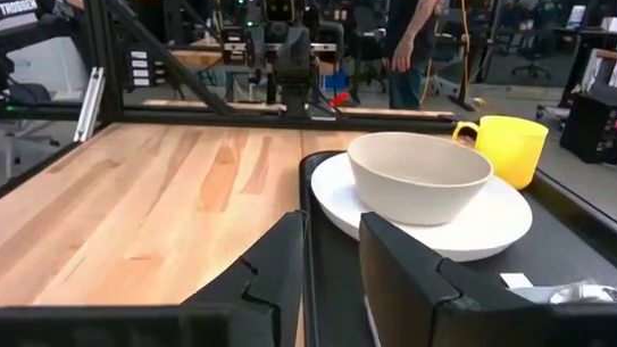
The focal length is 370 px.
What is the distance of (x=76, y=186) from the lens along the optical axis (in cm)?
47.4

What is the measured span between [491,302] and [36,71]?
13.088ft

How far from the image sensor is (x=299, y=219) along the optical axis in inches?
3.96

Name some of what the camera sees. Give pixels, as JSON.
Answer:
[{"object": "person", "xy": [414, 23]}]

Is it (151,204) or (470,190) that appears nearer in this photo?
(470,190)

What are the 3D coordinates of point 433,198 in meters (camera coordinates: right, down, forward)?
(0.128, 0.026, 0.379)

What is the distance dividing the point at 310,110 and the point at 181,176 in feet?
1.044

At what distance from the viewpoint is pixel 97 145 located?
2.006 ft

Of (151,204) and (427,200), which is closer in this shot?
(427,200)

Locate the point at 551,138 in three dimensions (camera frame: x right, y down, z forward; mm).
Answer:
(2228, -322, 3375)

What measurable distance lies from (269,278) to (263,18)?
538 millimetres

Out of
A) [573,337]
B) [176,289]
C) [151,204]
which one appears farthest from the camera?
[151,204]

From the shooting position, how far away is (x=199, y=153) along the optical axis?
605 mm

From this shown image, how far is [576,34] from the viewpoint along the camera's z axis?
3.461 meters

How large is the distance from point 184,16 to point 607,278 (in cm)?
239.5

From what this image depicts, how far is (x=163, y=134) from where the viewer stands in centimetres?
66.9

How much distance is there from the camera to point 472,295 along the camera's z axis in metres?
0.062

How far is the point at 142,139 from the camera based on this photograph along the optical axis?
2.119 ft
